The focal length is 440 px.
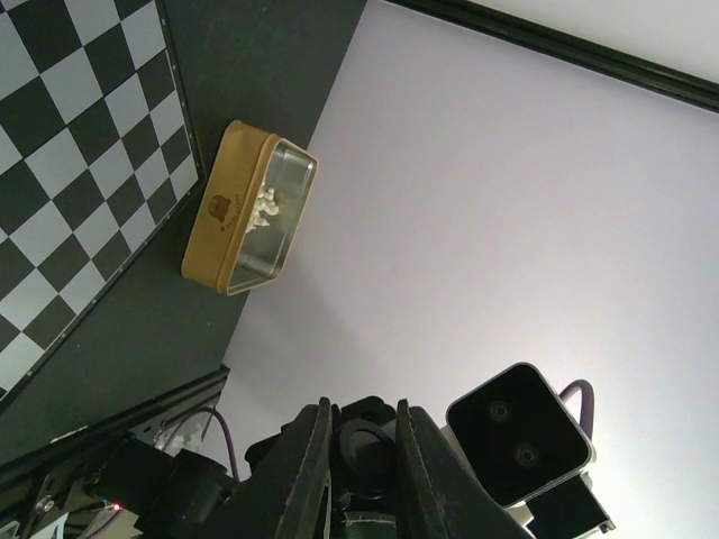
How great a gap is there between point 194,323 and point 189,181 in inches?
9.13

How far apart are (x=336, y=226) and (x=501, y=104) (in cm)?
35.4

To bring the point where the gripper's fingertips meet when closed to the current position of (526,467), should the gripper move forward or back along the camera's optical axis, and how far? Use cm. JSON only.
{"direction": "forward", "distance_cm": 6.2}

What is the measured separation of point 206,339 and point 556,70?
0.722 m

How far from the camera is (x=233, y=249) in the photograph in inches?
18.27

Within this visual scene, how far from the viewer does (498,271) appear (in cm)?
74.0

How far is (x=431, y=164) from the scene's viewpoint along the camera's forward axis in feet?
2.501

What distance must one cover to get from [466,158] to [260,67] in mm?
408

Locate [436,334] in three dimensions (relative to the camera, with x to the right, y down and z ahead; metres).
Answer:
(0.127, 0.104, 0.745)

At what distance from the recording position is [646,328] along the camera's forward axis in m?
0.704

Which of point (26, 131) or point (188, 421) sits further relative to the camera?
point (188, 421)

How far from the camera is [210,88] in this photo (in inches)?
15.79

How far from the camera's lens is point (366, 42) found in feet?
2.569

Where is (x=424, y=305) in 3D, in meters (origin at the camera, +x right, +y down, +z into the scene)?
(0.107, 0.057, 0.750)

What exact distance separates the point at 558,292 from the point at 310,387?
44.9 cm

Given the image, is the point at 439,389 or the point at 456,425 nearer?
the point at 456,425

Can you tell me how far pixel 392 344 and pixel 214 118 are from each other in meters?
0.468

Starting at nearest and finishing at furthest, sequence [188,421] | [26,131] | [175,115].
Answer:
[26,131] → [175,115] → [188,421]

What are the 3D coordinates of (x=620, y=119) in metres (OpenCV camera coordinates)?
(0.437, -0.258, 0.734)

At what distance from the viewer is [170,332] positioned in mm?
510

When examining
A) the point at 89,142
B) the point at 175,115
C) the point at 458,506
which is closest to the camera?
the point at 458,506

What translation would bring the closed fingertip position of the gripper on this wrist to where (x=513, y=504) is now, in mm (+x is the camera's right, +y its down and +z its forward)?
(54, 50, 61)

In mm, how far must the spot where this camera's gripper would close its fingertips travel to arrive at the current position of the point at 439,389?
677

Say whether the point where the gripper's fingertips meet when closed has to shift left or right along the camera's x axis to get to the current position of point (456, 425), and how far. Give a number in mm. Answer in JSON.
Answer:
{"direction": "right", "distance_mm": 38}

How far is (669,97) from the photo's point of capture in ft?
2.381

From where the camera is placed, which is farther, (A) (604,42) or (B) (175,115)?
(A) (604,42)

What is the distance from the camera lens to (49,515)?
40.7 cm
